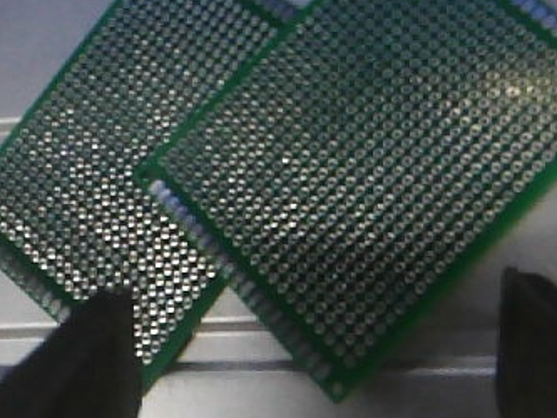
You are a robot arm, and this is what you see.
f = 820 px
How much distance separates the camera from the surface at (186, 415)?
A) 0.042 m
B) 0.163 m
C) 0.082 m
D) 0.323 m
B
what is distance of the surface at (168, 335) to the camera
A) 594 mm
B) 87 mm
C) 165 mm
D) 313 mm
C
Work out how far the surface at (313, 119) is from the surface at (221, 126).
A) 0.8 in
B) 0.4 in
A
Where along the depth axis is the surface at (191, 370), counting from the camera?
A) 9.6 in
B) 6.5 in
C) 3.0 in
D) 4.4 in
B
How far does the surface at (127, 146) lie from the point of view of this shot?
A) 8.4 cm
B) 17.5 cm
B
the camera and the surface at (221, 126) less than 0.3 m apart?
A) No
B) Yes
B
